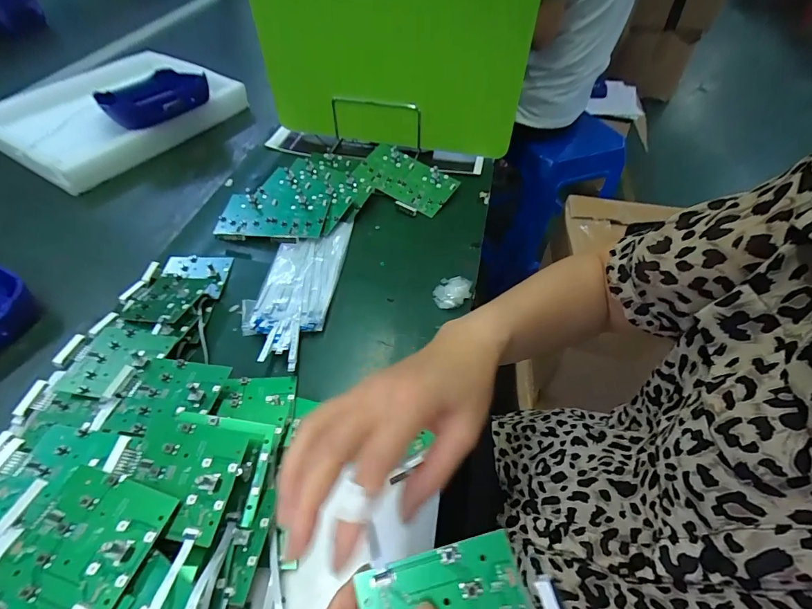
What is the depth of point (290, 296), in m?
0.478
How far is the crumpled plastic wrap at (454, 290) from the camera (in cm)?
47.3
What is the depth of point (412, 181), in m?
0.610
